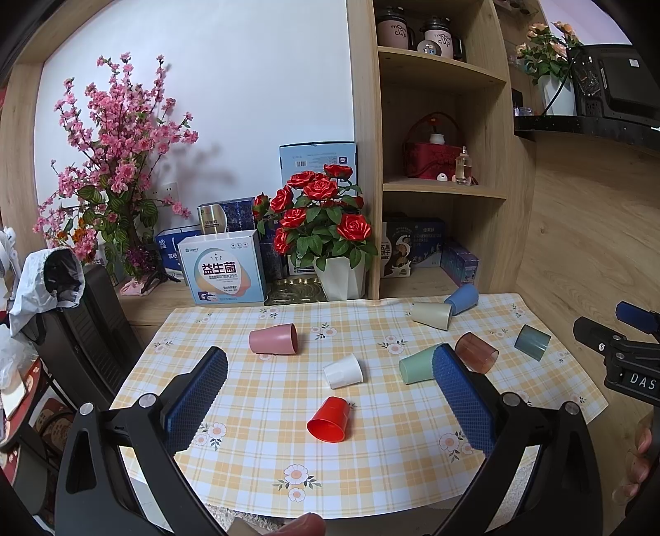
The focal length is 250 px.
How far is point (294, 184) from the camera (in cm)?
61.2
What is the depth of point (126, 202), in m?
0.777
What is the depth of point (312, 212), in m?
0.575
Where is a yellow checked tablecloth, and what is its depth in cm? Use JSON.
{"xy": [255, 445], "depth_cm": 35.9}
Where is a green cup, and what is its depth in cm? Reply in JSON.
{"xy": [416, 364], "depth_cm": 46.0}
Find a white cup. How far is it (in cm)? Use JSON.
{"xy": [342, 371], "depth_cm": 46.4}
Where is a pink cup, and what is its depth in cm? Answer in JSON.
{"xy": [274, 338], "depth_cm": 55.0}
